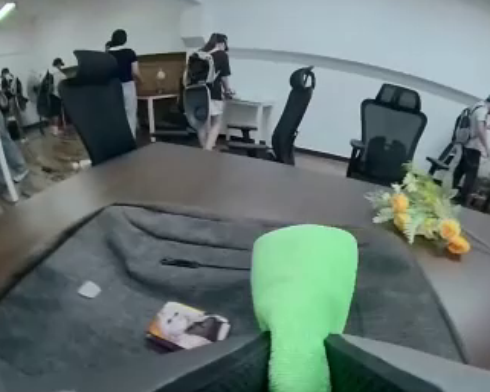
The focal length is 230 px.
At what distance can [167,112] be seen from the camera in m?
3.727

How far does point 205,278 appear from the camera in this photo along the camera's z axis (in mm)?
228

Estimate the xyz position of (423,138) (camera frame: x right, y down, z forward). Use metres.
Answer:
(2.418, -0.886, 2.566)

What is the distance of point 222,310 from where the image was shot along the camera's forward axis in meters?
0.201

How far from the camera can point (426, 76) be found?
2241mm

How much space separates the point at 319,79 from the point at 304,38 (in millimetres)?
597

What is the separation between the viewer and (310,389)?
72mm

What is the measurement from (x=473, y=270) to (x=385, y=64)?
3157 mm

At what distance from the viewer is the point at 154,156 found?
0.731 m

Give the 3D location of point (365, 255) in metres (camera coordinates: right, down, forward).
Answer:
(0.123, 0.061, 0.210)

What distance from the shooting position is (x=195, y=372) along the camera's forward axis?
6.3 cm

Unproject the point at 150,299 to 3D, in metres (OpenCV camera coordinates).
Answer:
(-0.102, 0.104, 0.226)

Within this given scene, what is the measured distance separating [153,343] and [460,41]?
12.539 feet

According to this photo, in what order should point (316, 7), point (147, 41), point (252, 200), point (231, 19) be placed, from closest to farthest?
point (252, 200) < point (316, 7) < point (231, 19) < point (147, 41)

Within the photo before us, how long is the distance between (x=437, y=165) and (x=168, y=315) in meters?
1.604

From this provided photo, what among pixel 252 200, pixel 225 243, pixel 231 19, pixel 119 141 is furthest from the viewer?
pixel 231 19

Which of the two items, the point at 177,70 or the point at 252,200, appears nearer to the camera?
the point at 252,200

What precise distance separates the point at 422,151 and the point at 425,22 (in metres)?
1.767

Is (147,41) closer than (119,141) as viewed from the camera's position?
No

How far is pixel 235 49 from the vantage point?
10.620 feet

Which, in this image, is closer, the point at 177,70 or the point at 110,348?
the point at 110,348

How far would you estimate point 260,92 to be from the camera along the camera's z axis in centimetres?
335.5

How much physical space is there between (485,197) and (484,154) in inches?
28.01
